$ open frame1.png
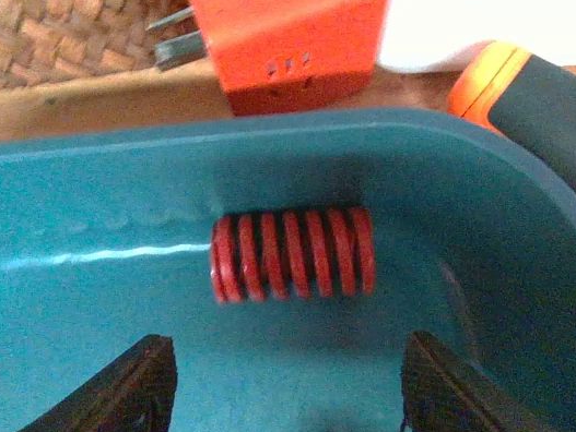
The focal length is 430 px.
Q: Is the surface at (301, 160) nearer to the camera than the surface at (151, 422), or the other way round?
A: the surface at (151, 422)
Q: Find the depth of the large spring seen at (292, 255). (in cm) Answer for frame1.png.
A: 13.6cm
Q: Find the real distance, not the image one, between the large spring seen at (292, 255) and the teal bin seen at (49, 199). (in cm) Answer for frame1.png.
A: 7.8cm
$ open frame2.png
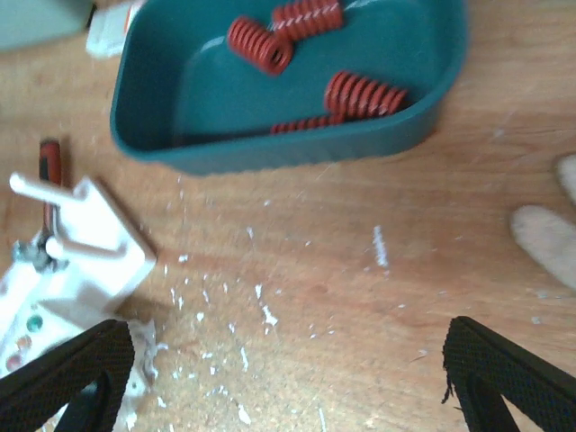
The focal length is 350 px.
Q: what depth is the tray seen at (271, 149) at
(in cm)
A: 21.5cm
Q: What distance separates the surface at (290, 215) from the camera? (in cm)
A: 25.9cm
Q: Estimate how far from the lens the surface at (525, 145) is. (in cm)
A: 21.4cm
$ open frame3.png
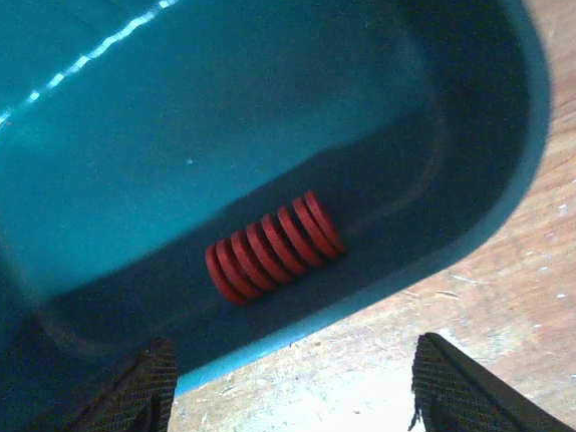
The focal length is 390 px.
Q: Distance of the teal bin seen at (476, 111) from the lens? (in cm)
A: 13.6cm
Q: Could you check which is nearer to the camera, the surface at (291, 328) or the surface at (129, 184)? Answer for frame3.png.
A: the surface at (291, 328)
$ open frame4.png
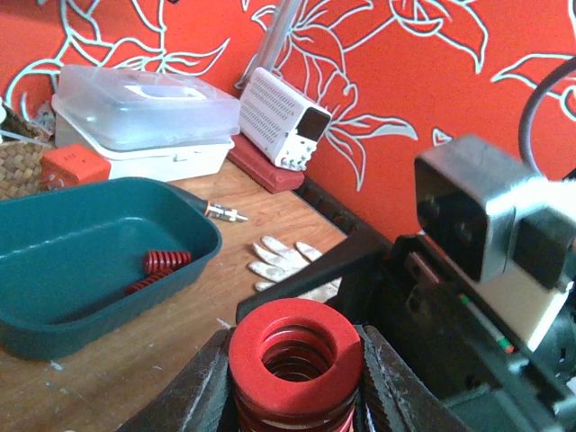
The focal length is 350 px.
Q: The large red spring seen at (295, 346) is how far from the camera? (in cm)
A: 8.8cm
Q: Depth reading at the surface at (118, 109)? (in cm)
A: 45.1cm
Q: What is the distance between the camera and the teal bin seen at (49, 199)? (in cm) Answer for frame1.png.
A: 13.1cm
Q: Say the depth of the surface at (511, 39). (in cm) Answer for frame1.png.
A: 15.2cm
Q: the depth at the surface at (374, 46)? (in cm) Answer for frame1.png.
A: 15.2cm
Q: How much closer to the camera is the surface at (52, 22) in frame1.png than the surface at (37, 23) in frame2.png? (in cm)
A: 26.0cm
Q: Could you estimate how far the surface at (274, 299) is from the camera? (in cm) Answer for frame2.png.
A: 24.6cm
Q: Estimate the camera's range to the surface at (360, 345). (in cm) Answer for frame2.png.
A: 21.7cm
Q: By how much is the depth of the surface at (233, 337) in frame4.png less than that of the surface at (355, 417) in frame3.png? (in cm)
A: 9.7cm
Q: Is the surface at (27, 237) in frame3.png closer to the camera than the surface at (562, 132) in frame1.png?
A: nope
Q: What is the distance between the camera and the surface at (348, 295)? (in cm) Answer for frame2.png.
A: 22.8cm
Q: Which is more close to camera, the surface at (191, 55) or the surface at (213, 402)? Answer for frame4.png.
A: the surface at (213, 402)
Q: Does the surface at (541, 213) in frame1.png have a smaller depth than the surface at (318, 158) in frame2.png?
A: yep
